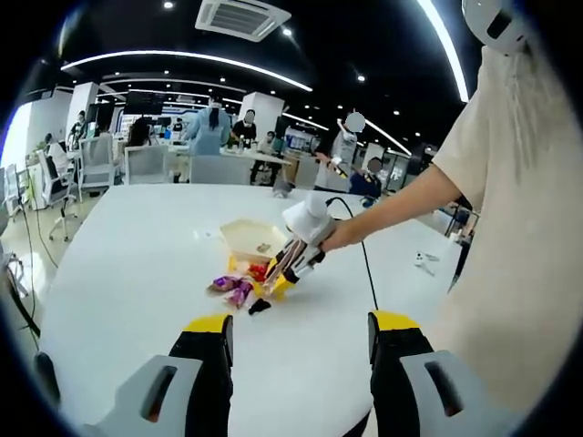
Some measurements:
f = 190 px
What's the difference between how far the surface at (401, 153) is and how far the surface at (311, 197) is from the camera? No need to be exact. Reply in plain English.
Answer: I'd say 4.6 m.
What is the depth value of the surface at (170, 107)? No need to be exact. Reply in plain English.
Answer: 4.4 m or so.
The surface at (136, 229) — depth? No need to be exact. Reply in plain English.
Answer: 0.4 m.
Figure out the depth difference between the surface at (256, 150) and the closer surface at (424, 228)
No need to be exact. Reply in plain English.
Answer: 2.5 m, approximately.
